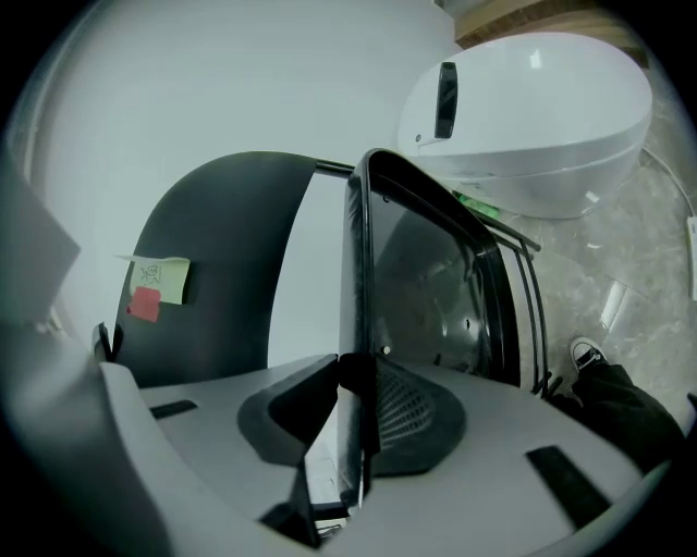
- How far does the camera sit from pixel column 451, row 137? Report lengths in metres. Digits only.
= 0.286
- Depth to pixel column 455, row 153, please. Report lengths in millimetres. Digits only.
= 288
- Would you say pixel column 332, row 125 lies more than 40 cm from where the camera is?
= yes
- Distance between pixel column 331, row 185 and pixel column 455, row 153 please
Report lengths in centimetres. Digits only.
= 41.4
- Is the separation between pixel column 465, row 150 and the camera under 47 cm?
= yes
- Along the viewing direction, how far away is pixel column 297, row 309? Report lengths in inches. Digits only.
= 27.6
